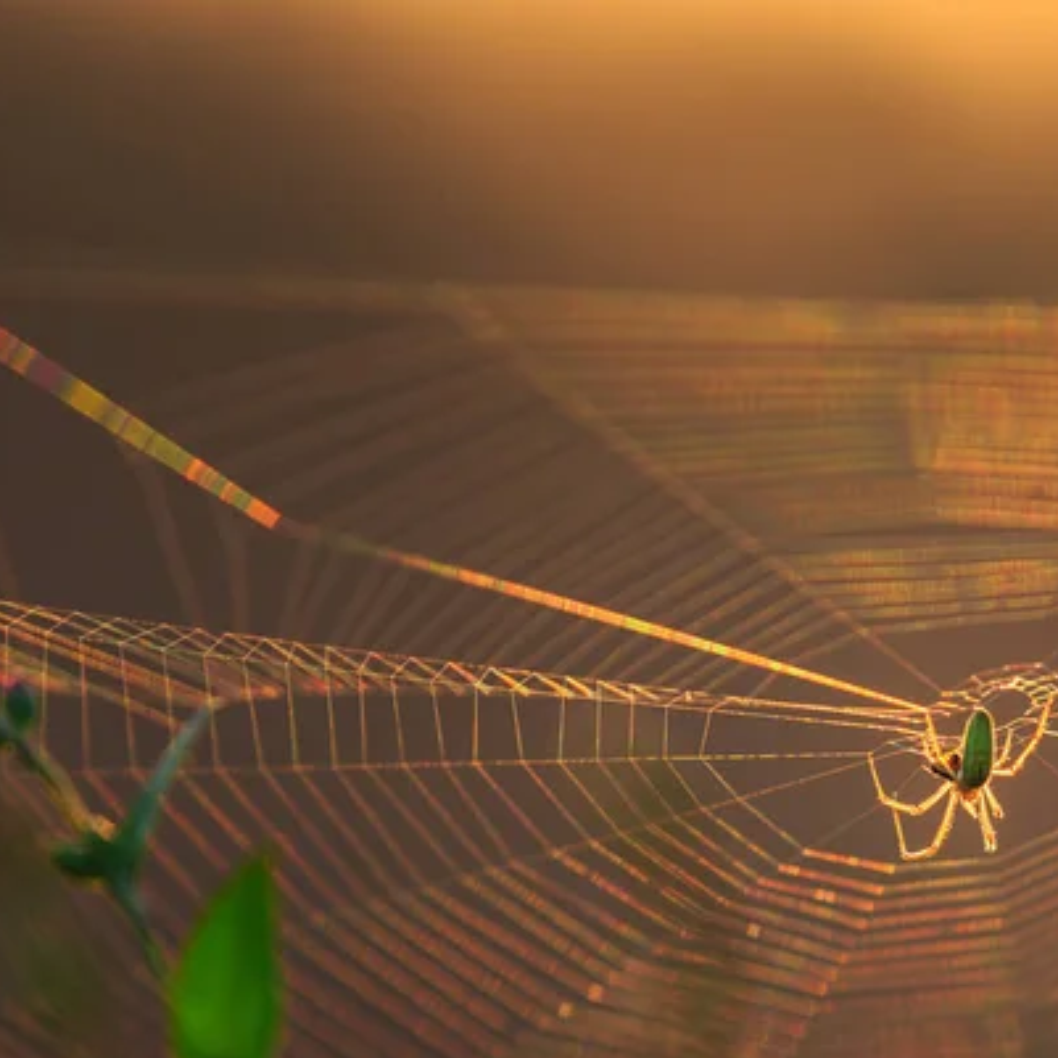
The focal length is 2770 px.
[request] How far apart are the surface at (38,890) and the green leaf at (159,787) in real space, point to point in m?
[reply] 0.037
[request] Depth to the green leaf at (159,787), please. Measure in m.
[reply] 0.240
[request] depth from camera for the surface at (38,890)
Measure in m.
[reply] 0.270
